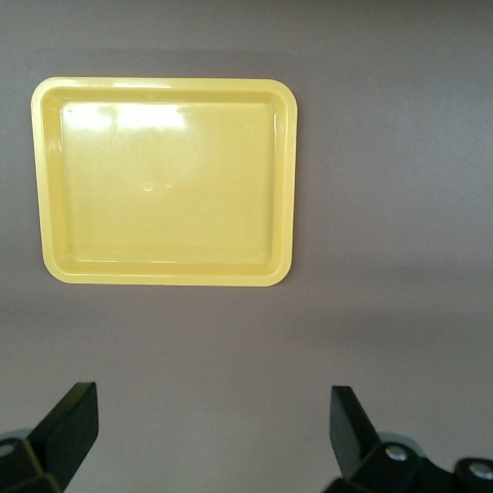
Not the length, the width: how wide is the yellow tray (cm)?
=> About 33.4cm
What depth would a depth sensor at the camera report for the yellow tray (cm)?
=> About 53.9cm
